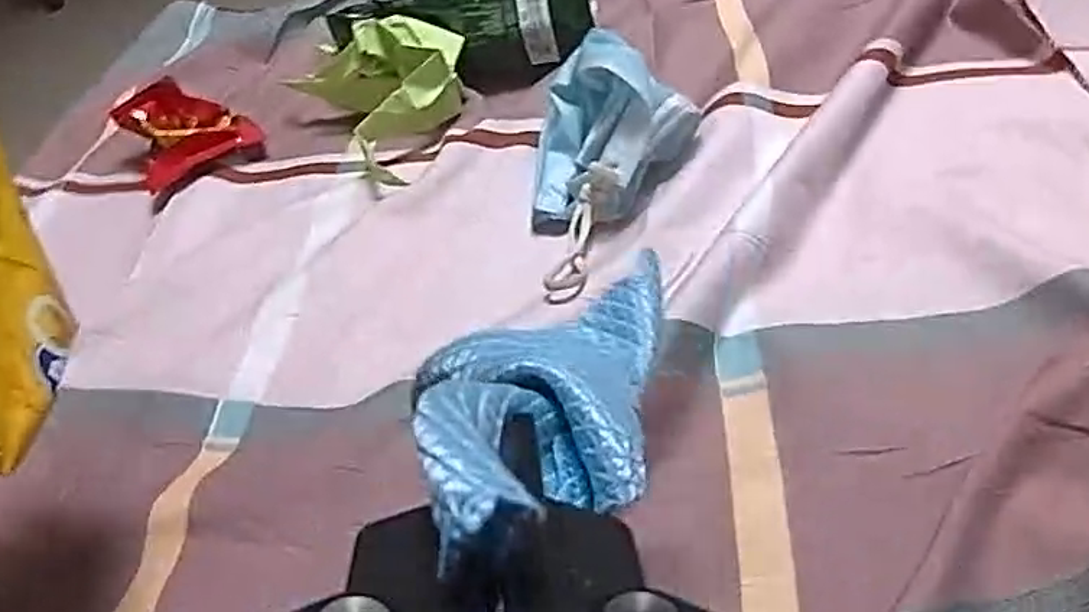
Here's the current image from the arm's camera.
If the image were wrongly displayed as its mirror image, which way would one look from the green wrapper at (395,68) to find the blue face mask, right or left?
Left
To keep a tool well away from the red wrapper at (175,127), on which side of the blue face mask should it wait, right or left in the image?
Right
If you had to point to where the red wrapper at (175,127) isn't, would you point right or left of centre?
Right
